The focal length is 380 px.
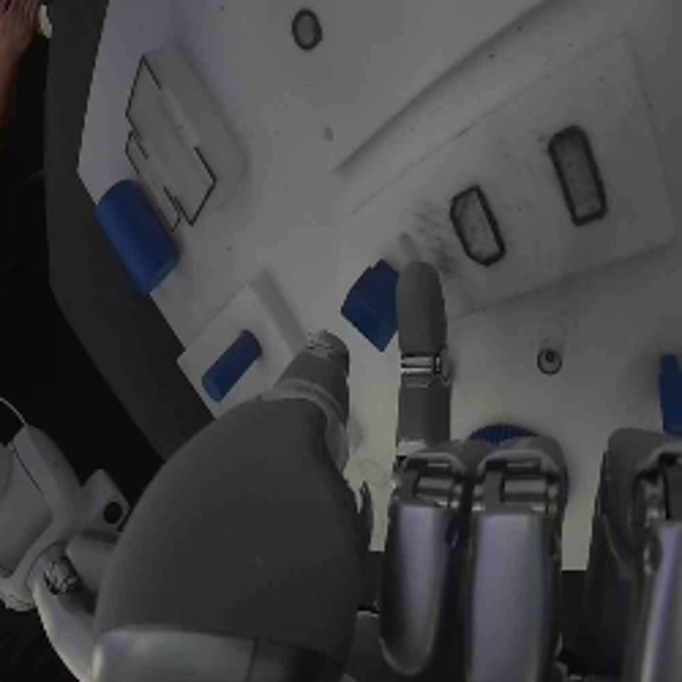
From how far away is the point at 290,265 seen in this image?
0.200 meters

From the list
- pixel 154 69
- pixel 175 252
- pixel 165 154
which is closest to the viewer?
pixel 154 69

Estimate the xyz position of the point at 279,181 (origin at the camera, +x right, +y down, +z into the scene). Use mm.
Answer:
(-30, -62, 176)

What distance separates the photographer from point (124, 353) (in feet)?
1.426

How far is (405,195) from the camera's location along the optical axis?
0.135m

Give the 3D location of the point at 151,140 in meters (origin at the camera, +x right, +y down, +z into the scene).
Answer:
(-0.105, -0.091, 0.186)

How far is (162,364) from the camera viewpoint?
1.249 feet

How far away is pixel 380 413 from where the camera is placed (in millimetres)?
219

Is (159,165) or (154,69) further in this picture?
(159,165)

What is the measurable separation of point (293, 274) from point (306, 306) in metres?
0.017

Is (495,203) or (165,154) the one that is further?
(165,154)

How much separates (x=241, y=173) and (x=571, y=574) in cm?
27.5

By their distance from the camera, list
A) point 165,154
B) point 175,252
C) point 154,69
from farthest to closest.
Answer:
point 175,252 > point 165,154 > point 154,69

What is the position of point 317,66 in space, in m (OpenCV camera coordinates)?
(-0.010, -0.083, 0.129)

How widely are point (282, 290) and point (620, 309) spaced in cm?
16.8

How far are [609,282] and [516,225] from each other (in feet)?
0.127

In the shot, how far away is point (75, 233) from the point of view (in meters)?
0.360

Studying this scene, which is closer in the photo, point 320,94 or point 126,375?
point 320,94

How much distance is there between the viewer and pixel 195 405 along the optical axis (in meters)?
0.380

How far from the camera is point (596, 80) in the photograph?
0.082 m

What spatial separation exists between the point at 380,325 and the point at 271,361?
10.7 cm

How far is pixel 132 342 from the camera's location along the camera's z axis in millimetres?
401

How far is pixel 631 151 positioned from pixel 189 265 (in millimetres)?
253
